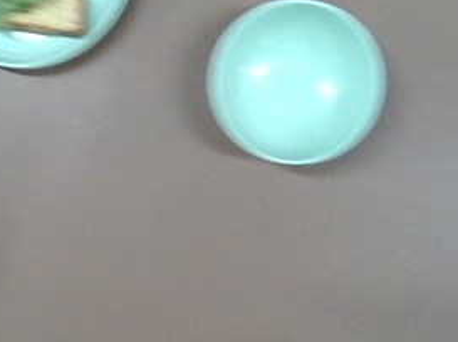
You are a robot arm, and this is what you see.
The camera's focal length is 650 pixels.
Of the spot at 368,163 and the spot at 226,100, the spot at 226,100 is higher.
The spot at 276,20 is 3.9 cm above the tabletop.
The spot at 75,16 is 2.4 cm above the tabletop.
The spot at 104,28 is 1.8 cm above the tabletop.
